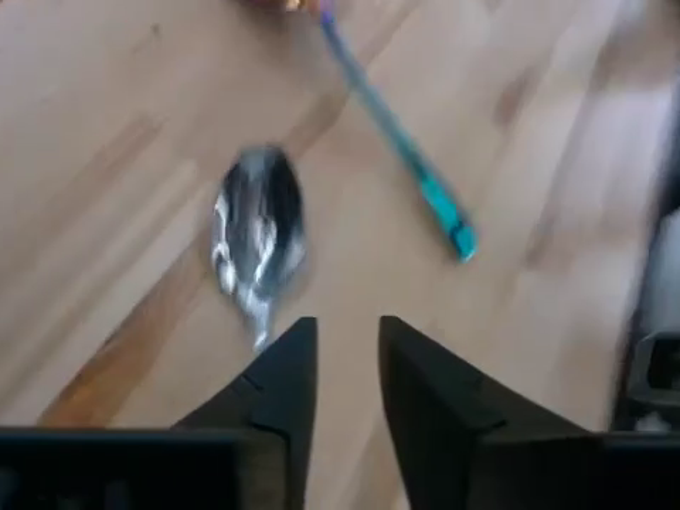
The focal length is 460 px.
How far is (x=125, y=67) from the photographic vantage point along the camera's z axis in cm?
14.1

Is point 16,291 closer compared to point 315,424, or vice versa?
point 16,291

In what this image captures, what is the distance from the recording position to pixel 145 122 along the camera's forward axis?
142 mm

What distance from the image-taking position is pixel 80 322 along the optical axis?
12.0 cm

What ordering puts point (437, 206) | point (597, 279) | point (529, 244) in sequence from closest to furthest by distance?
point (437, 206) < point (529, 244) < point (597, 279)

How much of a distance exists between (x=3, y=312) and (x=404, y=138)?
0.536 feet

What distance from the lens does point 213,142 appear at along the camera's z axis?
0.504 feet

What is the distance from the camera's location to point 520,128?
26.5 centimetres

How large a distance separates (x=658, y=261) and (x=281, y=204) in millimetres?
298

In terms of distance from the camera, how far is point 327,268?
0.170 m

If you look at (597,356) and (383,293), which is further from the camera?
(597,356)

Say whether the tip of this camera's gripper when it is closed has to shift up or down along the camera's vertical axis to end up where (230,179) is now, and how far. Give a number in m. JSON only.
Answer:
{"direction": "up", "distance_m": 0.046}

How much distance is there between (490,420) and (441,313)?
139mm

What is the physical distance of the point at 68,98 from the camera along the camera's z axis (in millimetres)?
130

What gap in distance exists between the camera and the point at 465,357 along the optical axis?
20.2 cm

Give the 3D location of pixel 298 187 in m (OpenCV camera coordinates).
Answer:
(-0.015, -0.024, 0.166)

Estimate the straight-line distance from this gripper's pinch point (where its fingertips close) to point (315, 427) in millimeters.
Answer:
59

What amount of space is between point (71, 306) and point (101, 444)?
0.103 meters

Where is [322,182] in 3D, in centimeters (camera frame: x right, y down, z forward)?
(-0.7, -2.8, 17.7)

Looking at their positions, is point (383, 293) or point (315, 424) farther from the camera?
point (383, 293)

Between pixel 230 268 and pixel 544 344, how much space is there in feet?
0.558

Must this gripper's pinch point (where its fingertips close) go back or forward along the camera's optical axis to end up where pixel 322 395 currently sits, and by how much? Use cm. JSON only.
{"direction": "forward", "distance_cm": 4.8}

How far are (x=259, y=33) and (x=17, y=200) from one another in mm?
106

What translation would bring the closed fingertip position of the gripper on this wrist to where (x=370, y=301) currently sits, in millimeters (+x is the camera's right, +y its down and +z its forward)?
(8, -2, 69)

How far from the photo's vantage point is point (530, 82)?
281 millimetres

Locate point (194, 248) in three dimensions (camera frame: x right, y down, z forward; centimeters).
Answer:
(-4.6, -0.2, 14.2)

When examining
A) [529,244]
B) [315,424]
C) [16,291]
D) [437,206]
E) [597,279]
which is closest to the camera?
[16,291]
